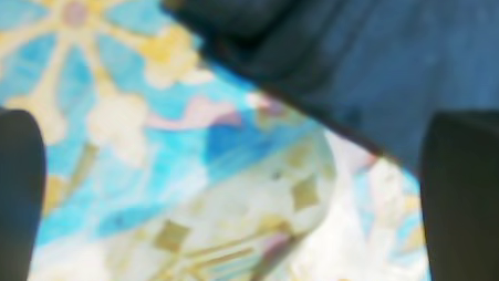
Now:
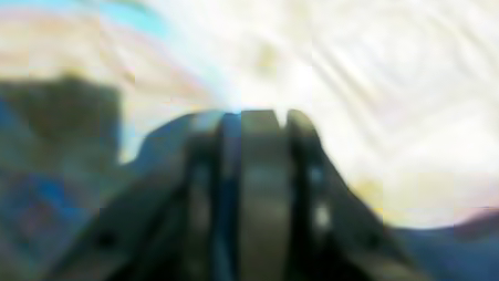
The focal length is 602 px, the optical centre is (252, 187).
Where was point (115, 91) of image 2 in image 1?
out of view
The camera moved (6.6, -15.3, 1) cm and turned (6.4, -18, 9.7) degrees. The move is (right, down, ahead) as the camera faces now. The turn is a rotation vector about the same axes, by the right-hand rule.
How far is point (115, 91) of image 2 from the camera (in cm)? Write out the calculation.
Match in image 1: out of view, so can't triangulate
Depth by eye ≈ 11.4 cm
